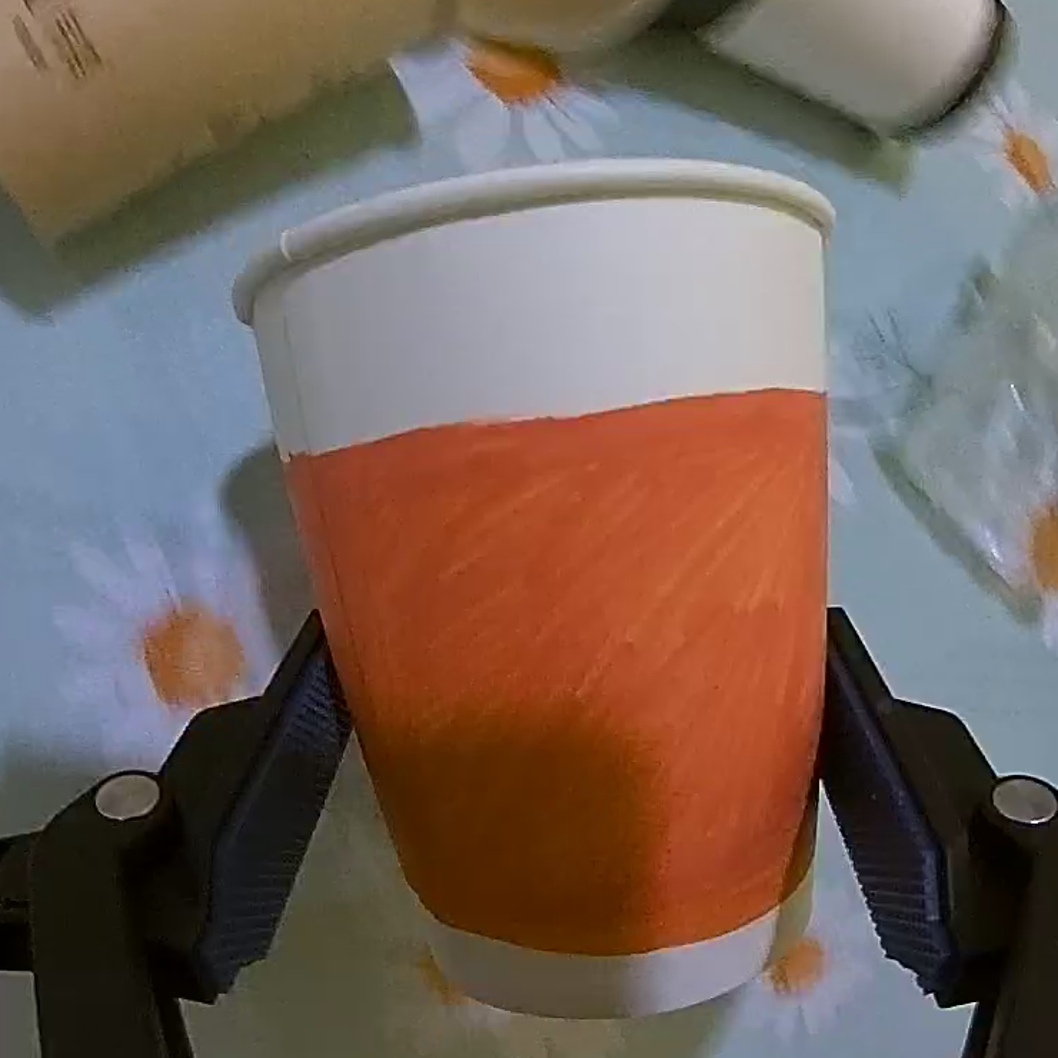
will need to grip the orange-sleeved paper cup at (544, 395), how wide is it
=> 56 mm
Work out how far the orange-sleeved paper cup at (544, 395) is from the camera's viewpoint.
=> 79 mm
